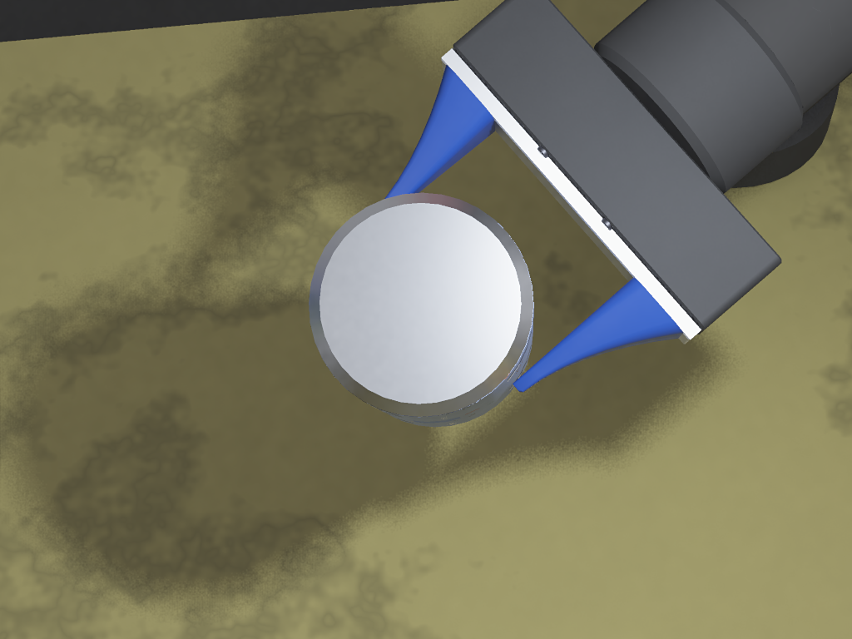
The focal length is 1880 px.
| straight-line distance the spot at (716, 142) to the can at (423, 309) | 11.8 cm |
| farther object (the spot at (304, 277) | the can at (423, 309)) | the spot at (304, 277) |
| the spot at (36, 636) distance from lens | 84.6 cm |
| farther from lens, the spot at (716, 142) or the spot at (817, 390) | the spot at (817, 390) |
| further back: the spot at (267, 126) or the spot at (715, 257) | the spot at (267, 126) |
